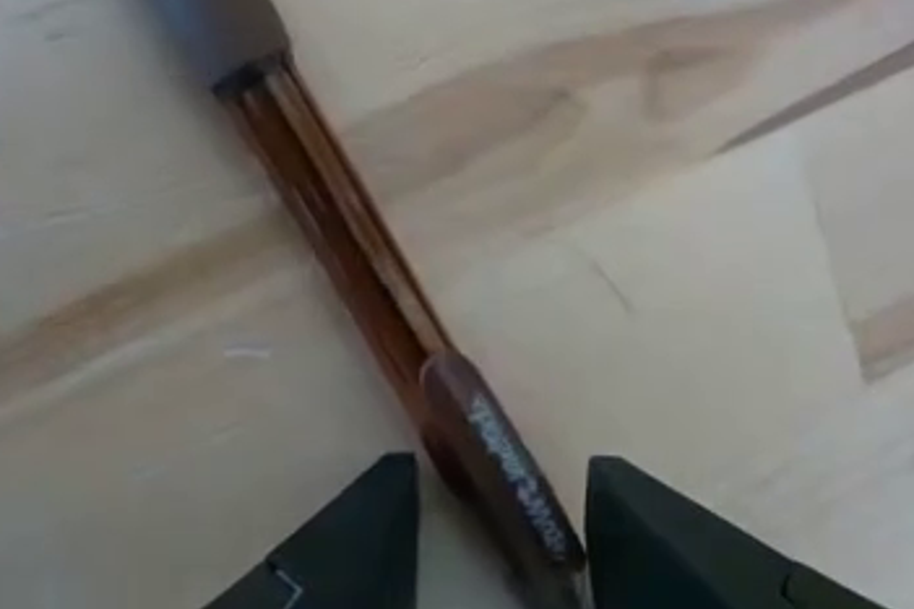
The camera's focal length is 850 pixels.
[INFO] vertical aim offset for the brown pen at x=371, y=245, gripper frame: up 3 cm
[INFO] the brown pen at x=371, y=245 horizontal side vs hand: left
